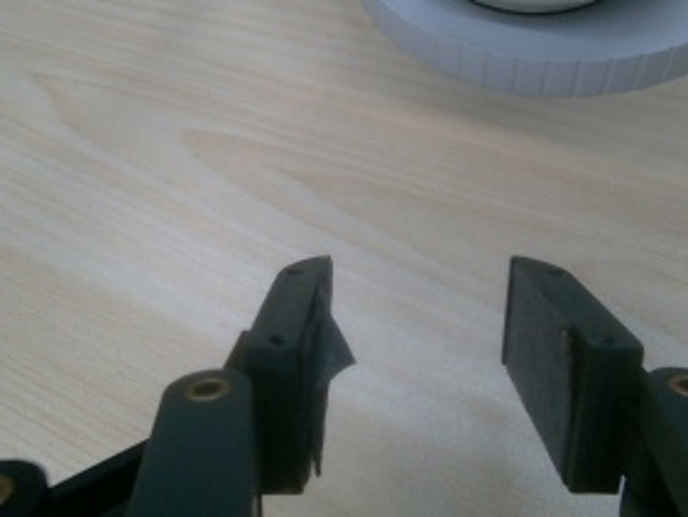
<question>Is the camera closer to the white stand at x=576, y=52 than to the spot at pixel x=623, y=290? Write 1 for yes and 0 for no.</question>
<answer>0</answer>
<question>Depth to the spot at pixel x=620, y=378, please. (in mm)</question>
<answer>The spot at pixel x=620, y=378 has a depth from the camera of 70mm.</answer>
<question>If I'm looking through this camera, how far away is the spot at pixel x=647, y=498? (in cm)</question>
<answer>The estimated depth of the spot at pixel x=647, y=498 from the camera is 6.6cm.</answer>
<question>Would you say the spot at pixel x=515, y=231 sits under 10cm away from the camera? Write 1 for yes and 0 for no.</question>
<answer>0</answer>
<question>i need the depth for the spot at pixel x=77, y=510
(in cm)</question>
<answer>The distance from the camera to the spot at pixel x=77, y=510 is 6.2cm.</answer>
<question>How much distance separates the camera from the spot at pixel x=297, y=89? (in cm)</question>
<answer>The camera sees the spot at pixel x=297, y=89 at a depth of 20.6cm.</answer>
